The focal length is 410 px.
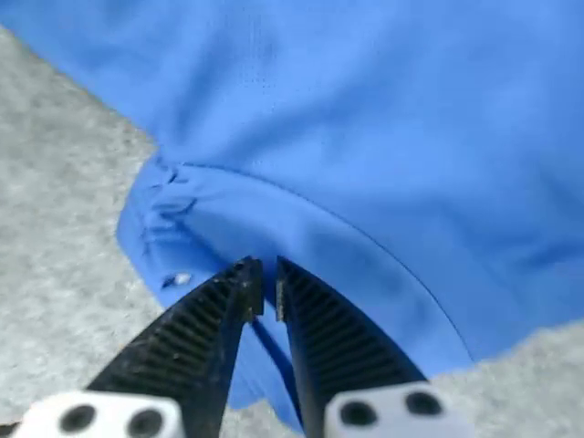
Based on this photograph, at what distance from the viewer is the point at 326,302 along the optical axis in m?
0.109

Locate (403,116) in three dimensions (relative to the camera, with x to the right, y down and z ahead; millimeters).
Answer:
(35, -29, 123)

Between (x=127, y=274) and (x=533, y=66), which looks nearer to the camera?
(x=533, y=66)

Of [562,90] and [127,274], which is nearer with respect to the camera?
[562,90]

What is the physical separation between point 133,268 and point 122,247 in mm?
13

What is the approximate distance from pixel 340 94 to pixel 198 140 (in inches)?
1.75

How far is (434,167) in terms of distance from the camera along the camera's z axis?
12.8 cm

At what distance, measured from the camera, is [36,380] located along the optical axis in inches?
7.29

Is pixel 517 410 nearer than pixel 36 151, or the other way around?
pixel 36 151

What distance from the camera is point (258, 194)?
0.132m

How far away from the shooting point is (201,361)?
0.291ft

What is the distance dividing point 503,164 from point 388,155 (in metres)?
0.035

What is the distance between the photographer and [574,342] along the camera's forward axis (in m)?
0.169

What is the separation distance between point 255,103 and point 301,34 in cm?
2.3

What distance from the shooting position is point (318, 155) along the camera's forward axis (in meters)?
0.126

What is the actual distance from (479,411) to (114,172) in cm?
18.3

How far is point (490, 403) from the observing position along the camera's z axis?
0.185 meters

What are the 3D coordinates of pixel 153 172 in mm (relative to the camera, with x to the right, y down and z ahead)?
(-42, -13, 130)

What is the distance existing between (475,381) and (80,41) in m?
0.195

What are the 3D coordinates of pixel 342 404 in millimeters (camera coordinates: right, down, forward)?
(10, 34, 75)

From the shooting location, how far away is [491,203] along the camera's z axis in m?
0.132
